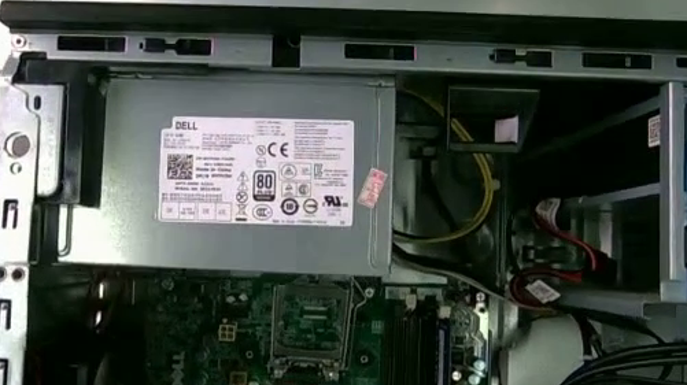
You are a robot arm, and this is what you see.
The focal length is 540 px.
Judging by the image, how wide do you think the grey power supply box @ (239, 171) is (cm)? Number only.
7.8
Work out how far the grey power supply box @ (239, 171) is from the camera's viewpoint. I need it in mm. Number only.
216
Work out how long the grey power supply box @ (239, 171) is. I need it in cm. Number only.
11.4
